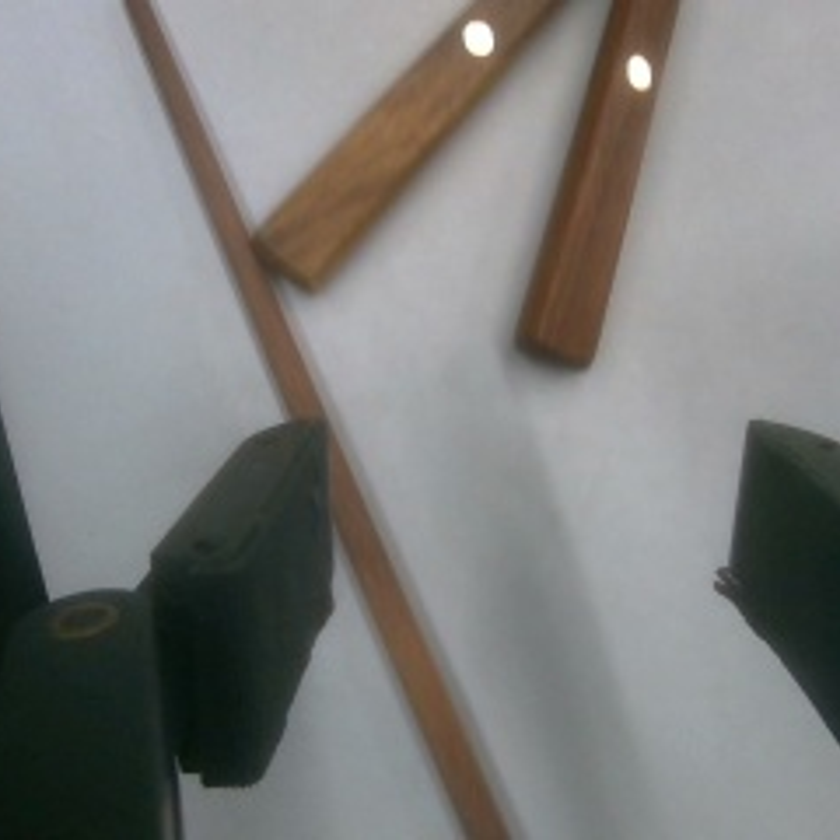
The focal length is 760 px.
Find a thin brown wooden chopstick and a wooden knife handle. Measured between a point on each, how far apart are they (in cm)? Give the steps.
Thin brown wooden chopstick: at (456, 764), depth ~ 14.5 cm
Wooden knife handle: at (561, 323), depth ~ 14.5 cm
Offset across the image ~ 8.7 cm
Depth offset = 14.5 - 14.5 = 0.0 cm
Straight-line distance = sqrt(offset across the image**2 + depth offset**2) = sqrt(8.7**2 + 0.0**2) = 8.7 cm
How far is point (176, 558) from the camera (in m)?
0.069
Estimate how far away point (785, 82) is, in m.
0.170
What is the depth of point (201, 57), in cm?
15.8
